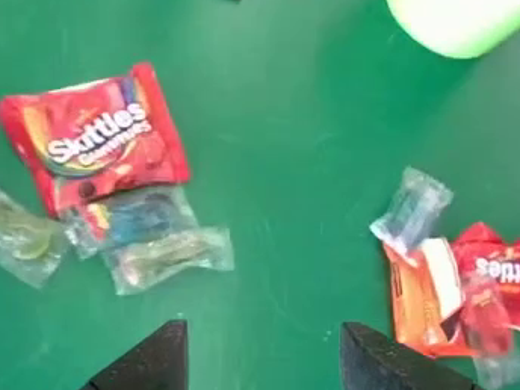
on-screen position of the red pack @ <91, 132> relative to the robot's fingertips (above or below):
above
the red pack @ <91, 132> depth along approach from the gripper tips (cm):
19.6
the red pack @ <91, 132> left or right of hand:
left
